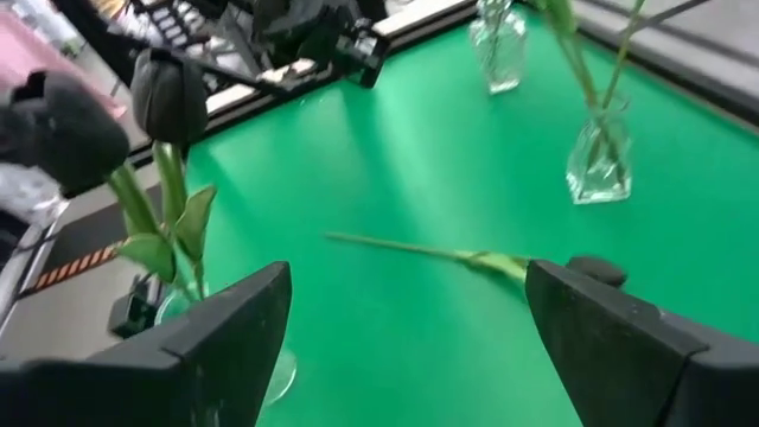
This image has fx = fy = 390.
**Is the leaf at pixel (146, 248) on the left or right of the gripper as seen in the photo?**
Left.

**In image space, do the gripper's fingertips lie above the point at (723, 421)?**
Yes.

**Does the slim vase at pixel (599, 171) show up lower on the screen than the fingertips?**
No.

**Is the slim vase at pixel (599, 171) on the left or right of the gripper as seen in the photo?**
Right.

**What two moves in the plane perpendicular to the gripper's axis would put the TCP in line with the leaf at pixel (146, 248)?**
Left 12.1 centimetres and down 2.4 centimetres.

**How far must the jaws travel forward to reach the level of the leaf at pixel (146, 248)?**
6.9 centimetres.

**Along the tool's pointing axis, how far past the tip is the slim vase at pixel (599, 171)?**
30.4 centimetres.

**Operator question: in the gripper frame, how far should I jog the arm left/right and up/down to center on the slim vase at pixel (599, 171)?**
Right 22.4 centimetres and down 4.7 centimetres.

